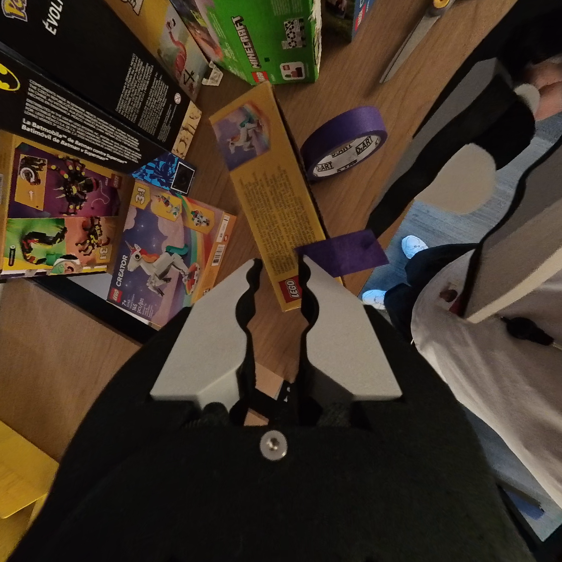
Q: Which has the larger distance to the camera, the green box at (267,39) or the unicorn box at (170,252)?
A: I'd go with the unicorn box.
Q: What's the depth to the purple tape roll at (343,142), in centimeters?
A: Around 23.3 cm.
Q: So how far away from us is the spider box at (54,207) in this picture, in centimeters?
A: Its depth is about 30.2 cm.
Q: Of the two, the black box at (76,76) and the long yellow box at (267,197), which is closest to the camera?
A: the long yellow box
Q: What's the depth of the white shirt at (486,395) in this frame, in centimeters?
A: It's about 38.4 cm away.
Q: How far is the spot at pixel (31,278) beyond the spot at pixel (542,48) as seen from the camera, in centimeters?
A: The spot at pixel (31,278) is farther by 36.6 cm.
